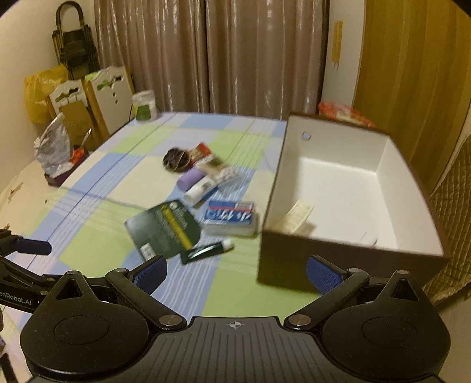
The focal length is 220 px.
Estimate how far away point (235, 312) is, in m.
0.259
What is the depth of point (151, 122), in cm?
69.6
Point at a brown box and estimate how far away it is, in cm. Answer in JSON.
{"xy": [349, 171], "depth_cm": 46.9}
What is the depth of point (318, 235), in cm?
34.3
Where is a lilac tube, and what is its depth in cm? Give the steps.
Pixel: (193, 174)
Endpoints: (178, 188), (200, 170)
Apparent size = √((200 − 178)² + (188 − 170)²) = 28 px
True size ≈ 5.8 cm
Distance from the camera = focal length × true size ÷ apparent size = 220 × 5.8 ÷ 28 = 45.6 cm
